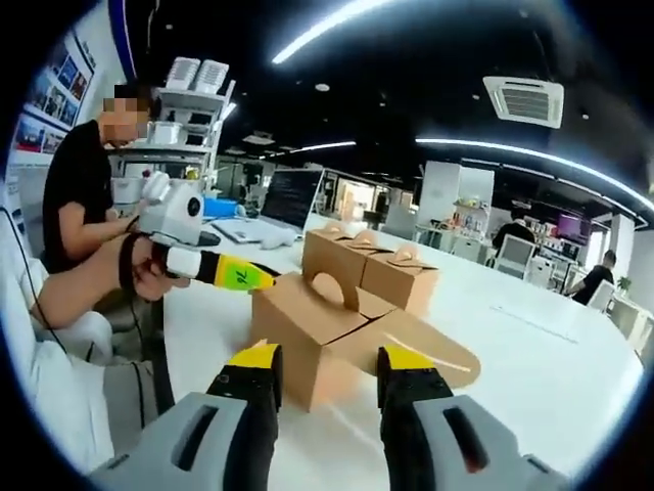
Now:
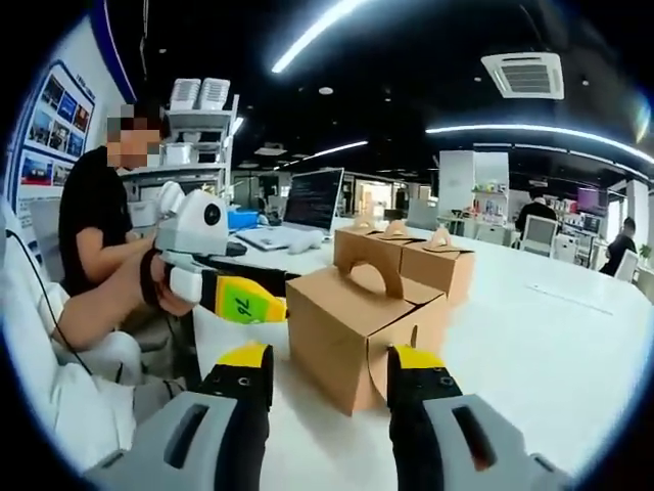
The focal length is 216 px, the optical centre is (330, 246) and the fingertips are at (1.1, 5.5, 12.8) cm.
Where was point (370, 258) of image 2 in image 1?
[333, 267]
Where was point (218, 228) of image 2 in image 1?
[197, 219]
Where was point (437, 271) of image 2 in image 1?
[397, 286]
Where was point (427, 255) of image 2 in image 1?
[390, 268]
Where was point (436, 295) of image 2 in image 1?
[389, 310]
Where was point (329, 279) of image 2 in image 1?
[293, 285]
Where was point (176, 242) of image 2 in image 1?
[163, 227]
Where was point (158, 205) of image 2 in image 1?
[147, 191]
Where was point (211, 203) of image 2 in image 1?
[193, 196]
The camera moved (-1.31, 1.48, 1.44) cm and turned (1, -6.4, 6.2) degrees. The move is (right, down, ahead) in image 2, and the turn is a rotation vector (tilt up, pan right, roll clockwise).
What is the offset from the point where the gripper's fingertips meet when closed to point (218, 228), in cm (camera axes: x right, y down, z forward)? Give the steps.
In image 1: (197, 219)
Lens distortion: too large to triangulate
Depth by eye: about 20.5 cm
Right of the camera: about -11.8 cm
Down from the camera: about -1.9 cm
From the fingertips = (right, down, depth) - fingertips = (-11.8, -1.9, 20.5) - (1.1, 5.5, 12.8) = (-12.9, -7.4, 7.7) cm
Would the fingertips close on that exact spot? no
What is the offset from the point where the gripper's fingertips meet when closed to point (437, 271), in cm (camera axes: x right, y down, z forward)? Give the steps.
In image 1: (397, 286)
Lens distortion: too large to triangulate
Depth by eye: about 28.0 cm
Right of the camera: about 15.4 cm
Down from the camera: about 3.6 cm
From the fingertips = (right, down, depth) - fingertips = (15.4, 3.6, 28.0) - (1.1, 5.5, 12.8) = (14.3, -1.9, 15.2) cm
Would the fingertips close on that exact spot? no
